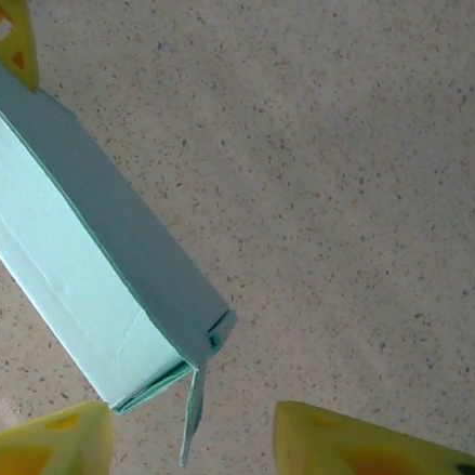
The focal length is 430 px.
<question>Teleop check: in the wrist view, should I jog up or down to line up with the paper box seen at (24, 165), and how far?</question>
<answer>Up: 3.8cm.</answer>
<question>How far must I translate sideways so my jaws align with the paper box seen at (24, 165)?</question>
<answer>Left: 5.8cm.</answer>
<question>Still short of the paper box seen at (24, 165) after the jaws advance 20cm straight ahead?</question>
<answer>No.</answer>
